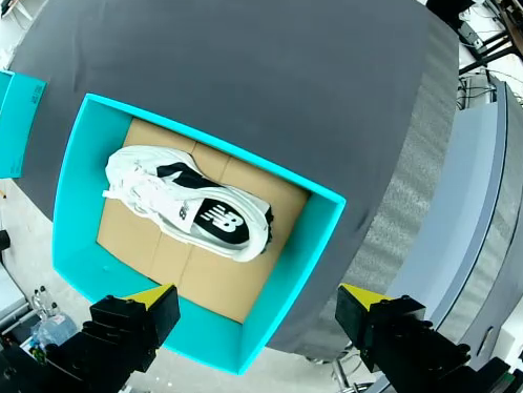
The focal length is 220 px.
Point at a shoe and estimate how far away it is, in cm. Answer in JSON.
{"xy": [159, 182], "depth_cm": 26.7}
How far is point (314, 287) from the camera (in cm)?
38.8
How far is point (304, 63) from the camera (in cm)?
33.5
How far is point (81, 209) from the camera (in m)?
0.30
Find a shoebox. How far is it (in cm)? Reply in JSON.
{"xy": [109, 251], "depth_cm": 38.2}
